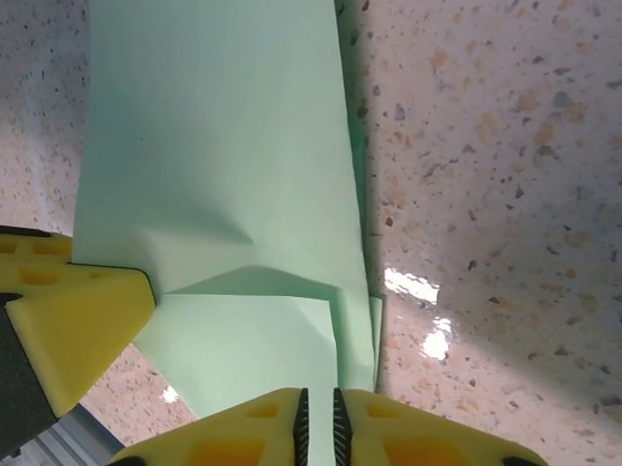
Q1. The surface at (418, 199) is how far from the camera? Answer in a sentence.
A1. It's 10.5cm away.

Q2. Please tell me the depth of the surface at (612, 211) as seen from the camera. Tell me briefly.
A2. Estimated at 8.2cm.

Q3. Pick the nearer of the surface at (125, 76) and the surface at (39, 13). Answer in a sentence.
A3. The surface at (125, 76) is the nearer one.

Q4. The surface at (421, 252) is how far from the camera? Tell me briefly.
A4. Looks like 10.8cm.

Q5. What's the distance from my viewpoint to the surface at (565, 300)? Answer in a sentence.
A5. The depth is 9.0cm.

